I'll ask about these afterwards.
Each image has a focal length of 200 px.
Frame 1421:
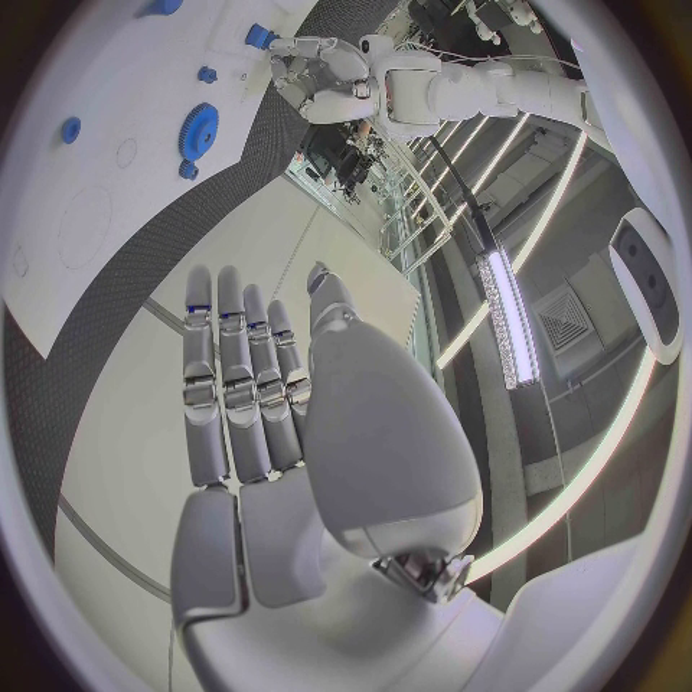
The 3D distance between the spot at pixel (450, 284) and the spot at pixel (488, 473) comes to 227 cm.
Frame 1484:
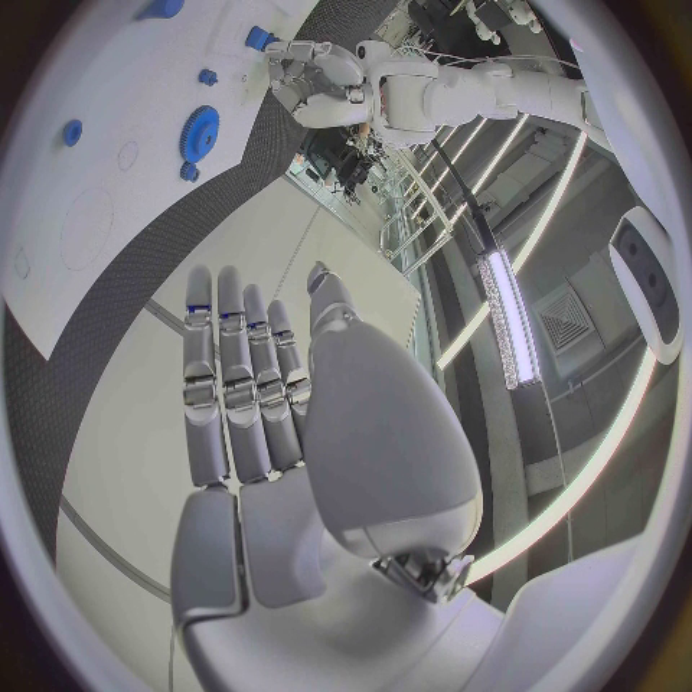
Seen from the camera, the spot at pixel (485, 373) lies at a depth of 202 cm.
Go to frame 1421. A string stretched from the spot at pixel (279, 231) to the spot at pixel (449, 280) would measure 279 cm.
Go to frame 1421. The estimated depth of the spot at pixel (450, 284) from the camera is 278 cm.
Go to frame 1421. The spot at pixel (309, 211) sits 116 cm from the camera.
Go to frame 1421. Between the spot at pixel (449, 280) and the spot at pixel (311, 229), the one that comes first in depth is the spot at pixel (311, 229).
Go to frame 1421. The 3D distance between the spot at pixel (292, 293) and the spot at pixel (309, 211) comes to 48 cm.
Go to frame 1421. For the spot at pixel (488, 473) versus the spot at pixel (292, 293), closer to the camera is the spot at pixel (292, 293).
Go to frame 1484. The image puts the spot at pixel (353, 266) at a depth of 129 cm.
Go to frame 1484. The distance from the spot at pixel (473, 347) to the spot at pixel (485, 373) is 36 cm.
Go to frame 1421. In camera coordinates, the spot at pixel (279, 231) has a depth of 107 cm.
